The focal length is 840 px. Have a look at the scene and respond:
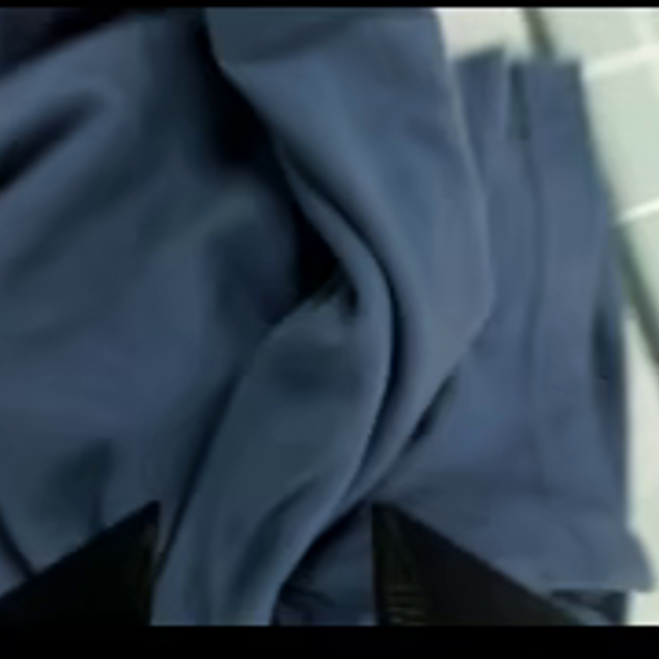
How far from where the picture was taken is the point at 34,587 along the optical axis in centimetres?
13.8

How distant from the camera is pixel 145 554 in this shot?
0.557 feet

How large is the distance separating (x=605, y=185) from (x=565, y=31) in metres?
0.056

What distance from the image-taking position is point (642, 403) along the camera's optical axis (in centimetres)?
30.9

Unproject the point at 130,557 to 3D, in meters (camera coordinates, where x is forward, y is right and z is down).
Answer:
(0.159, -0.038, 0.044)

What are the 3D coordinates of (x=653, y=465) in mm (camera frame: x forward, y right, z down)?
(308, 114, 48)

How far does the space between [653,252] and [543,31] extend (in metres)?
0.087

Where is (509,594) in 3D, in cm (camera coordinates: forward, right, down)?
(14.3, 3.0, 4.4)

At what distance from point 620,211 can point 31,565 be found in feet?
0.754

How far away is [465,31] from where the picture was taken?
0.981 feet

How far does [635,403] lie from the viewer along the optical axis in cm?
30.8

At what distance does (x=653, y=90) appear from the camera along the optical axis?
313 millimetres

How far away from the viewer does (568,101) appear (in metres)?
0.306

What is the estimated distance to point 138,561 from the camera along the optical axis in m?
0.165

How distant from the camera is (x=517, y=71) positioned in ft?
0.991
